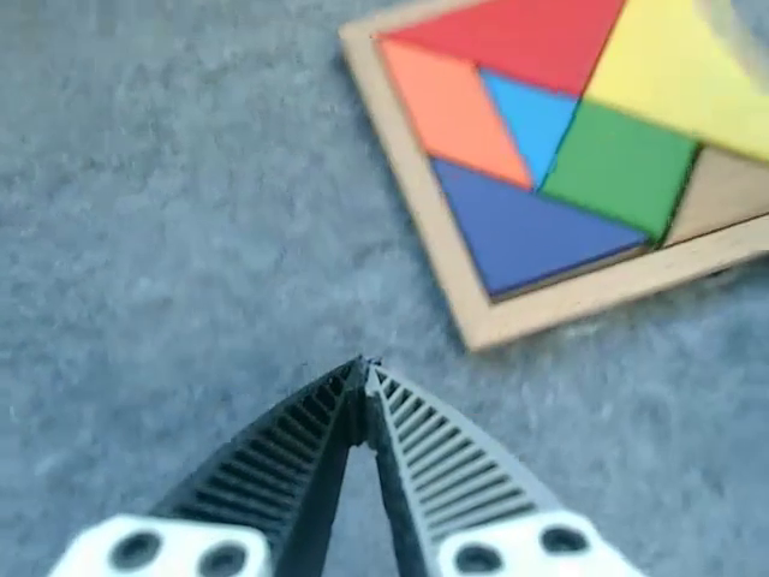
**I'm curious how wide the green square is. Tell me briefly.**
Just about 36 millimeters.

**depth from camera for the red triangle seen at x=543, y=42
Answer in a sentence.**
That's 174 millimeters.

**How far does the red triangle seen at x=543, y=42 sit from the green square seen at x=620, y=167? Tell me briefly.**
Approximately 50 millimeters.

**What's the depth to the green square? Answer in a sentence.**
It's 158 millimeters away.

